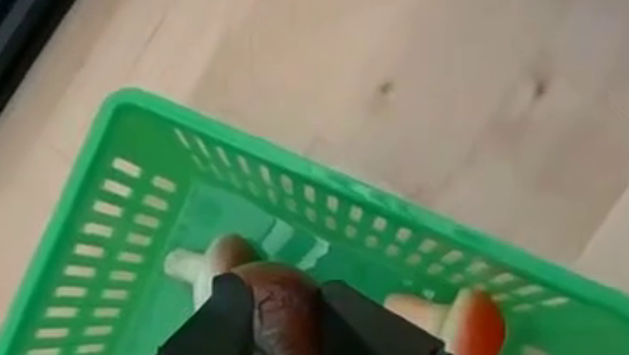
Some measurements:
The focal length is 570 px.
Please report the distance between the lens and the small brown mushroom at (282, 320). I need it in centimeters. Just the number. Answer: 10.1
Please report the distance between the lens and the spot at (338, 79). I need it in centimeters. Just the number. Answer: 20.9
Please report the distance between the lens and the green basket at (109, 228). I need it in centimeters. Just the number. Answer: 17.2
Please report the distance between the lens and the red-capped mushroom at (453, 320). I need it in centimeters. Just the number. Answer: 17.5
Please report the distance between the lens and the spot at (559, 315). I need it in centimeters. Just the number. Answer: 16.0
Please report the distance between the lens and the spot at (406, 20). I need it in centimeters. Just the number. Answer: 21.0
